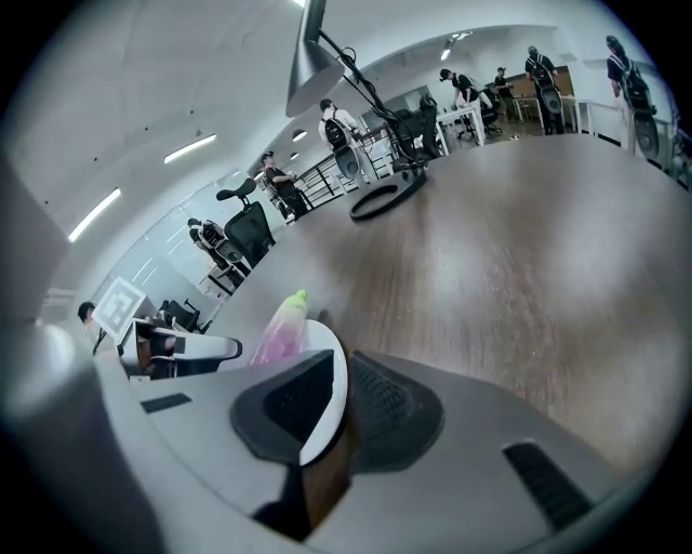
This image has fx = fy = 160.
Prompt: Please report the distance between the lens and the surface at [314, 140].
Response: 3.349m

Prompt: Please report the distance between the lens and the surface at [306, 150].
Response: 3.533m

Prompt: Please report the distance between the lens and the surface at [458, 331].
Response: 0.108m

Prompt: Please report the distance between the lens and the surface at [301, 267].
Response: 0.342m

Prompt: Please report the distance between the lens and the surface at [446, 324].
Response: 0.118m

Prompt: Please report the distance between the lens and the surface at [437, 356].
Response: 0.105m

